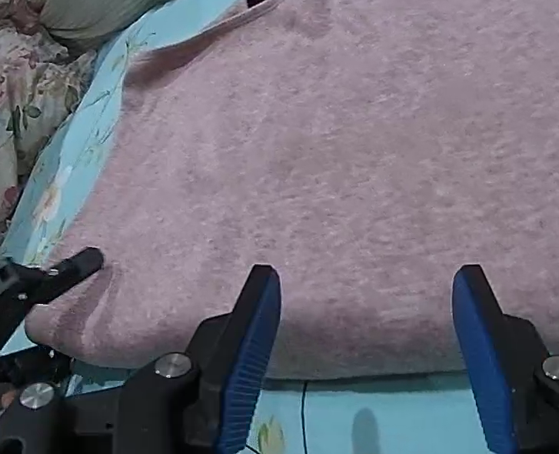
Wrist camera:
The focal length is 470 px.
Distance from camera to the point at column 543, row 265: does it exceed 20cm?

No

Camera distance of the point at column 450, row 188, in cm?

16.0

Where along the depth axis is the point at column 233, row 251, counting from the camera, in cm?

21.8

